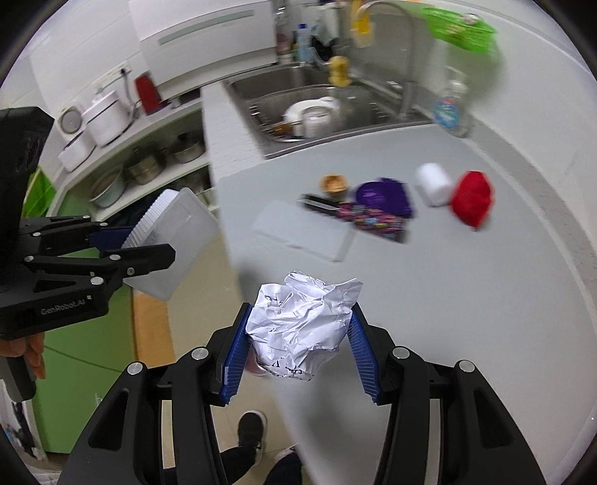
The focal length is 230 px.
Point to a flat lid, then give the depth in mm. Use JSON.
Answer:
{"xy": [304, 231], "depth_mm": 266}

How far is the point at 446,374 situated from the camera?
6.4 centimetres

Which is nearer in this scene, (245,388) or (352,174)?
(352,174)

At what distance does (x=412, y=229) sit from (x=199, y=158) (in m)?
1.217

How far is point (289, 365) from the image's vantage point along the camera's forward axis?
8.8cm

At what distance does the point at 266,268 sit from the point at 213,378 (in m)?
0.182

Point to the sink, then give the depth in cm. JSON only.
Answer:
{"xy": [321, 108], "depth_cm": 42.5}

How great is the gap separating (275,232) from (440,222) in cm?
21.2

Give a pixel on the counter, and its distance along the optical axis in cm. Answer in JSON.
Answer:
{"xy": [466, 299], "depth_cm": 20.2}

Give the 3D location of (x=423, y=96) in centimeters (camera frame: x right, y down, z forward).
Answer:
(31.4, -40.3, 42.3)

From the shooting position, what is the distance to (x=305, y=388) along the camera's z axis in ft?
0.591

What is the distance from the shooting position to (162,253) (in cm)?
13.4

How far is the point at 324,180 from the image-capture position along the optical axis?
0.958ft

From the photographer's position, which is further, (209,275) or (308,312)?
(209,275)

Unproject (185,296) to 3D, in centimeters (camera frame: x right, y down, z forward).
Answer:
(-64.5, 23.5, 114.7)

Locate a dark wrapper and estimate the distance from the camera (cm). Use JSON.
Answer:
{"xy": [358, 216], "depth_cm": 24.7}

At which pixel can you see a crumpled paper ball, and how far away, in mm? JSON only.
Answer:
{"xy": [302, 328], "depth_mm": 92}

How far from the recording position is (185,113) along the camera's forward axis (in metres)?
0.791

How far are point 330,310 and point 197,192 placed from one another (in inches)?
53.37

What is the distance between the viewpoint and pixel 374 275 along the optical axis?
0.230 meters

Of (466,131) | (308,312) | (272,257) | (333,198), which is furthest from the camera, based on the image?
(466,131)

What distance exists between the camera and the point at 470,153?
1.111 feet
